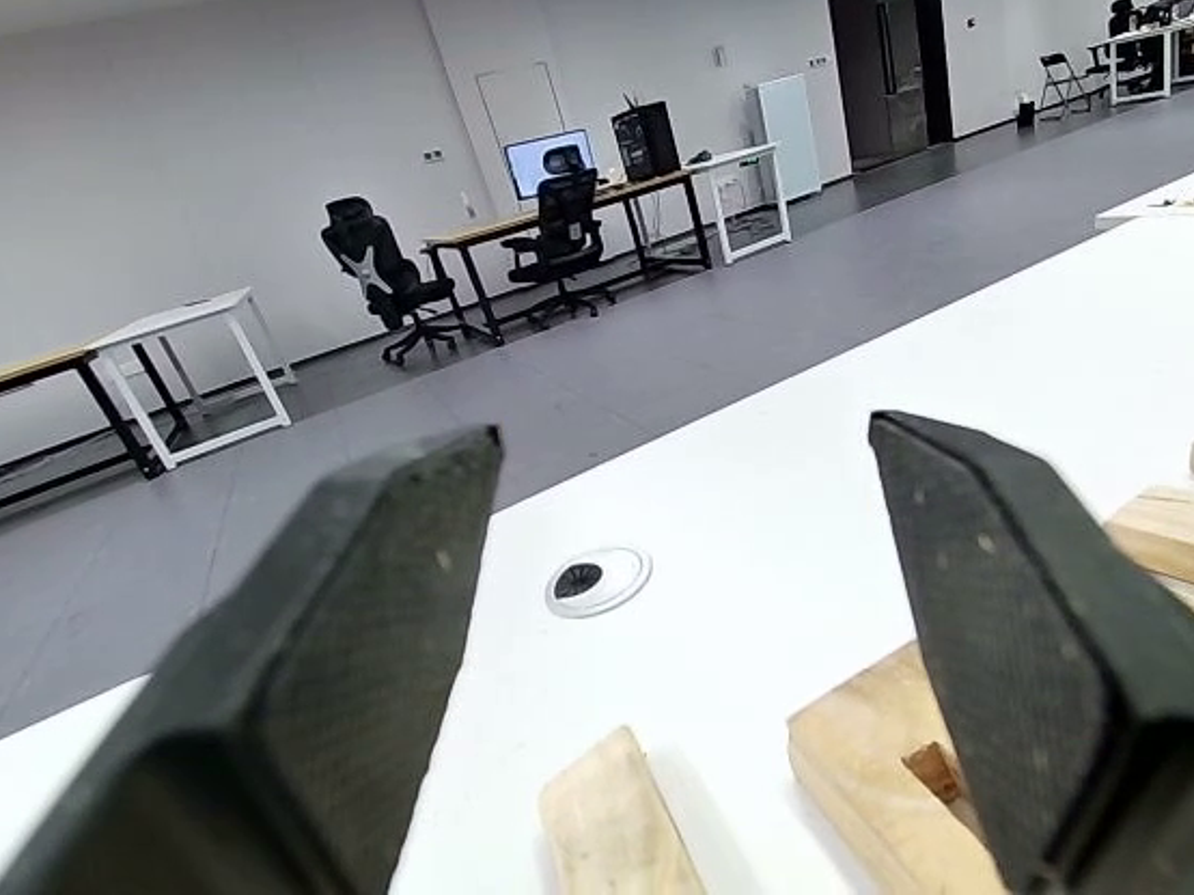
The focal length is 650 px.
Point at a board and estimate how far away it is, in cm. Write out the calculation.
Position in the image: (608, 824)
Opposite edges: (554, 858), (666, 808)
Span in the image = sqrt((666 - 554)**2 + (858 - 808)**2) = 123 px
True span ~ 4.0 cm
Depth = focal length * true span / span in the image = 650 * 4.0 / 123 = 21.1 cm
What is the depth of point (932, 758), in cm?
19.6
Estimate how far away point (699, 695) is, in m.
0.272
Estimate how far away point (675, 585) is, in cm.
34.2
